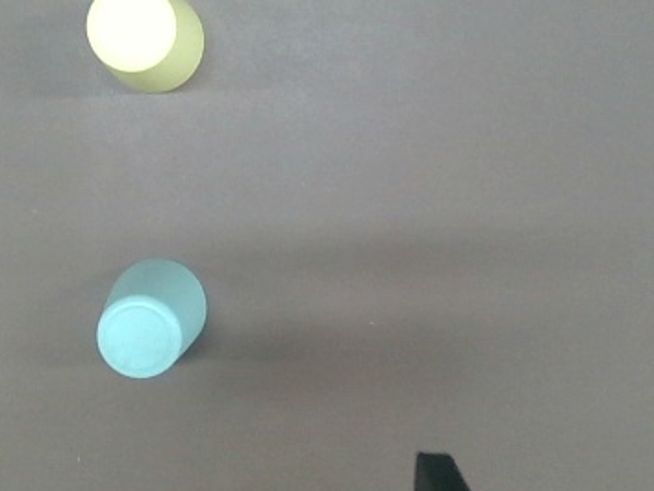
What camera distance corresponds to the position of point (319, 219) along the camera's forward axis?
0.542m

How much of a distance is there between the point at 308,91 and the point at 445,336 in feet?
0.699

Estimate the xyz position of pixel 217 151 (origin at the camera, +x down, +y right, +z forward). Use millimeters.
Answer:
(-71, -82, 528)

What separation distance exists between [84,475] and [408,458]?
10.11 inches

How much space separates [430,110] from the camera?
53.4cm

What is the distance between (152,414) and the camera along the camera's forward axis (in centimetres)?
55.9

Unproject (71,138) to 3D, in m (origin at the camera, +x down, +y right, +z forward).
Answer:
(-0.081, -0.192, 0.519)

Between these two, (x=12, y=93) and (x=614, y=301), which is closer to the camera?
(x=12, y=93)

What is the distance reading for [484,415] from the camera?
57.6 centimetres

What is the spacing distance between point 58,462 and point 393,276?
0.303 m

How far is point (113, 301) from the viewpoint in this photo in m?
0.475

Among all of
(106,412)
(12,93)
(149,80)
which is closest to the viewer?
(149,80)

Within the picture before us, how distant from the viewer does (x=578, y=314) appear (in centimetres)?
56.8

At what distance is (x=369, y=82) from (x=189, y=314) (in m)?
0.213

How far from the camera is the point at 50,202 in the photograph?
1.725 ft

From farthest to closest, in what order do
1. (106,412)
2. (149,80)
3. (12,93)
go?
(106,412), (12,93), (149,80)

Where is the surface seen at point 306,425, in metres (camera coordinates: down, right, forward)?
(0.140, -0.017, 0.568)

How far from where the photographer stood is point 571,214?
55.5 centimetres

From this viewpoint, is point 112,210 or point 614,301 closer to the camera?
point 112,210

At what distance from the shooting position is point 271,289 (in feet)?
1.800

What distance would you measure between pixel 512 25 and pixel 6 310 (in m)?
0.437

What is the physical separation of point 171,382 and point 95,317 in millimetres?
78
